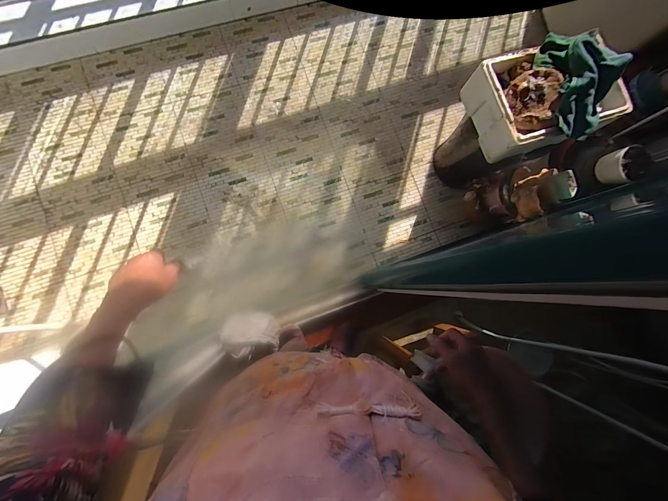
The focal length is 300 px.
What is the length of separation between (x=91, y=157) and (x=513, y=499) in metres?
1.63

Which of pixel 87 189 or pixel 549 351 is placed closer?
pixel 549 351

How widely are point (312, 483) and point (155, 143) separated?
56.34 inches

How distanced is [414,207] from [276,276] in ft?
2.23

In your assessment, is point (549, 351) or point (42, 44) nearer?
point (549, 351)

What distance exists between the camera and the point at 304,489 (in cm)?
16.5

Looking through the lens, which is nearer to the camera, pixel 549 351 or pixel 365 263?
pixel 549 351

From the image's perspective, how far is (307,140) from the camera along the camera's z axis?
1363mm

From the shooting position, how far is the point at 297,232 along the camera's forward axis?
1314 mm

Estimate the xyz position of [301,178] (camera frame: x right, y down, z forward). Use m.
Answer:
(-0.143, -0.316, 1.327)

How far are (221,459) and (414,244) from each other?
1242 mm

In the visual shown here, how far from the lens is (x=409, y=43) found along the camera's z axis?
147.4 cm

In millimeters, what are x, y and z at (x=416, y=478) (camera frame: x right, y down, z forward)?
(50, 139, 186)

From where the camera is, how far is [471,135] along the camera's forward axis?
3.613 ft

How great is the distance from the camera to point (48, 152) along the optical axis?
4.118ft

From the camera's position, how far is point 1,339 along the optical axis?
1.17m

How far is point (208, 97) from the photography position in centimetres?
133.0

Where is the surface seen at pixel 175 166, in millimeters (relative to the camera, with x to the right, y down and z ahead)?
(-666, -353, 1280)

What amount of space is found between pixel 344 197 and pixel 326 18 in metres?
0.87

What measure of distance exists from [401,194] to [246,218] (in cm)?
68.8

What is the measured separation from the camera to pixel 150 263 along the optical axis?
1.364 feet
